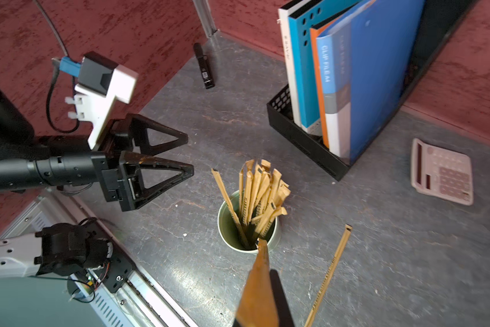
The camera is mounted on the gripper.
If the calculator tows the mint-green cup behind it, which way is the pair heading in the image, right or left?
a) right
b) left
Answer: a
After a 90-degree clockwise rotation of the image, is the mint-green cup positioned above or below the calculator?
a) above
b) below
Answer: a
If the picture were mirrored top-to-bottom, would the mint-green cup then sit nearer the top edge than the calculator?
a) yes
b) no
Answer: a
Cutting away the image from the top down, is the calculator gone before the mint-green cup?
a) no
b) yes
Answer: b
